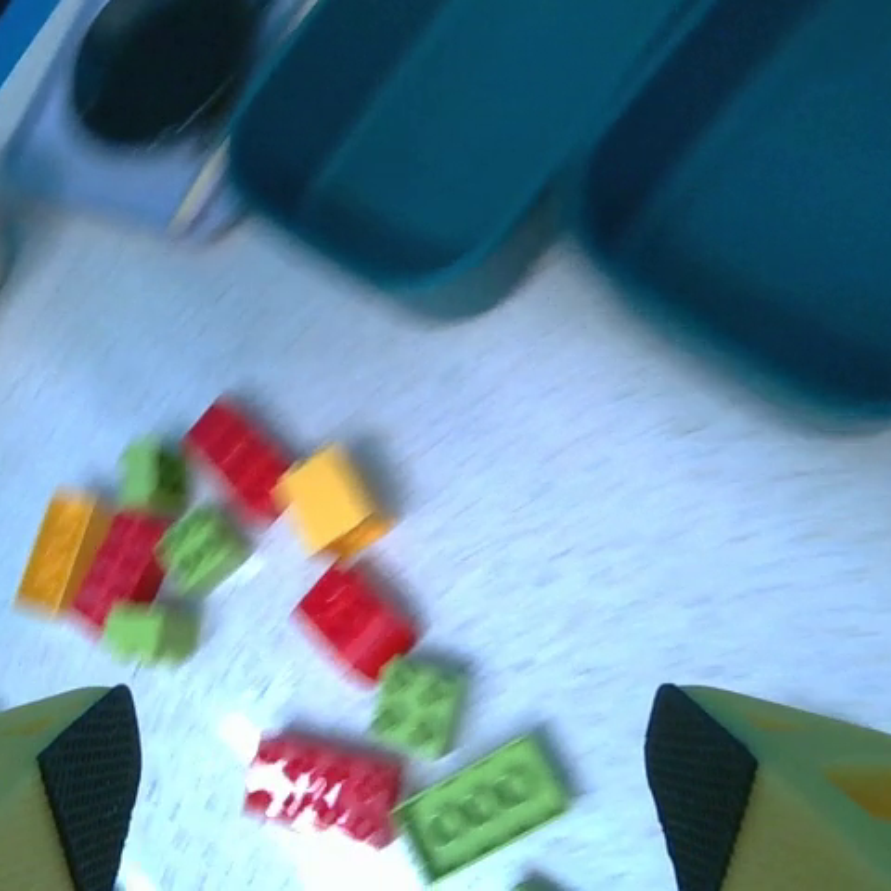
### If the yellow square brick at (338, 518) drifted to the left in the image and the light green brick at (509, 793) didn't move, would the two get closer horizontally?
No.

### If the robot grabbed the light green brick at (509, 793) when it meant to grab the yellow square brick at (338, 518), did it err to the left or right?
Right.

